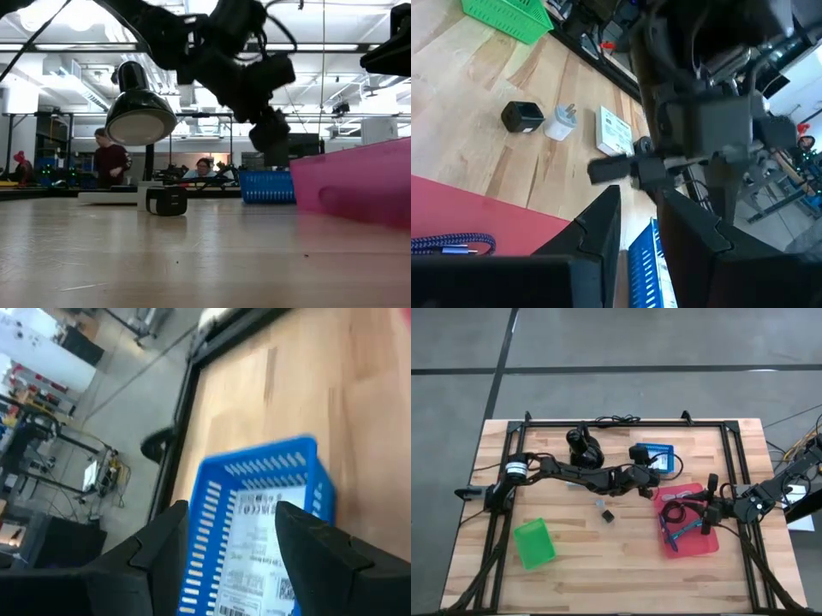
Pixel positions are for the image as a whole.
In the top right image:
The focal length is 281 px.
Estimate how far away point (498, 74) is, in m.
0.406
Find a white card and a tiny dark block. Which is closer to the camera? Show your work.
White card: at (615, 133), depth ≈ 51.3 cm
Tiny dark block: at (523, 115), depth ≈ 34.2 cm
Depths: 34.2 < 51.3
Closer: tiny dark block
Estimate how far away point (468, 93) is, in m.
0.343
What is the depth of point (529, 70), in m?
0.476
